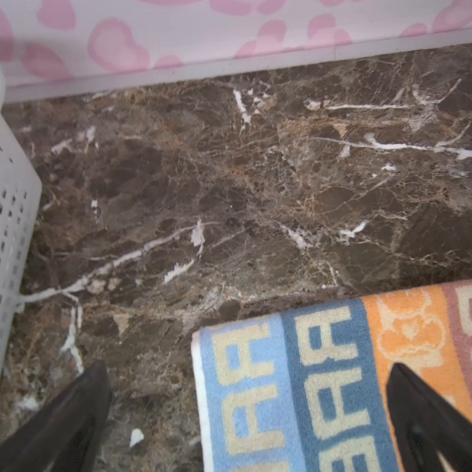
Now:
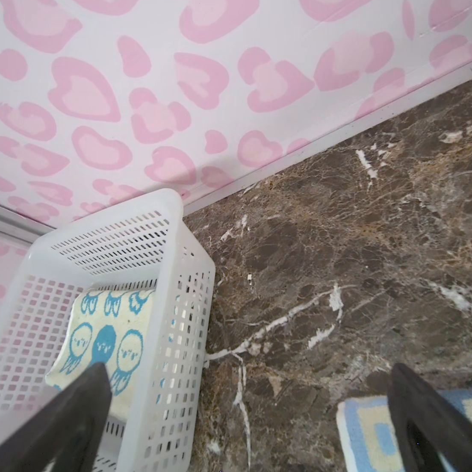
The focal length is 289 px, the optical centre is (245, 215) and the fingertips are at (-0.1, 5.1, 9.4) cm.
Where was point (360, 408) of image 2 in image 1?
[214, 335]
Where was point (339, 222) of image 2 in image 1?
[209, 159]
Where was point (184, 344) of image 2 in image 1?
out of view
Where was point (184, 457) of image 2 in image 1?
out of view
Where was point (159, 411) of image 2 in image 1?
out of view
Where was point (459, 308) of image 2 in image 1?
[299, 247]
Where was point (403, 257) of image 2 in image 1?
[263, 201]
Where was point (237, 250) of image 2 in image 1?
[78, 169]
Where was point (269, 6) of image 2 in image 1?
out of view
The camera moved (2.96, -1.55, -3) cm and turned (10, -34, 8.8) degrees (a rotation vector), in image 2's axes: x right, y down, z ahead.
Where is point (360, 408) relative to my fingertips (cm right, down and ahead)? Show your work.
Same point in image 1: (214, 335)
Lens distortion: small
Corrected for the turn = (214, 335) rotated by (-10, 34, -8.8) degrees = (435, 415)
Disparity in x = 435 - 360 = 75 px
Pixels from centre = 435 - 245 = 190 px
Depth = (focal length * move right - pixels from centre * move ahead) / disparity = (289 * 2.96 - 190 * (-3)) / 75 = (855.44 - (-570)) / 75 = 1425.44 / 75 = 19.0 cm
Right of the camera: about 7.6 cm
Down from the camera: about 12.0 cm
Offset = (right, down, depth) - fingertips = (7.6, 12.0, 19.0) - (-0.1, 5.1, 9.4) = (7.7, 6.9, 9.6) cm
Would closing now pinch that exact spot? no
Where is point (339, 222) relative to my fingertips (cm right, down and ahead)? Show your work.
Same point in image 1: (209, 159)
Lens distortion: small
Corrected for the turn = (209, 159) rotated by (-10, 34, -8.8) degrees = (385, 201)
Disparity in x = 385 - 339 = 46 px
Pixels from centre = 385 - 245 = 140 px
Depth = (focal length * move right - pixels from centre * move ahead) / disparity = (289 * 2.96 - 140 * (-3)) / 46 = (855.44 - (-420)) / 46 = 1275.44 / 46 = 27.7 cm
Right of the camera = (x - centre x) * depth / focal length = (339 - 245) * 27.7 / 289 = 9.0 cm
Down from the camera = (y - centre y) * depth / focal length = (222 - 215) * 27.7 / 289 = 0.7 cm
Offset = (right, down, depth) - fingertips = (9.0, 0.7, 27.7) - (-0.1, 5.1, 9.4) = (9.1, -4.4, 18.3) cm
Would closing now pinch that exact spot? no
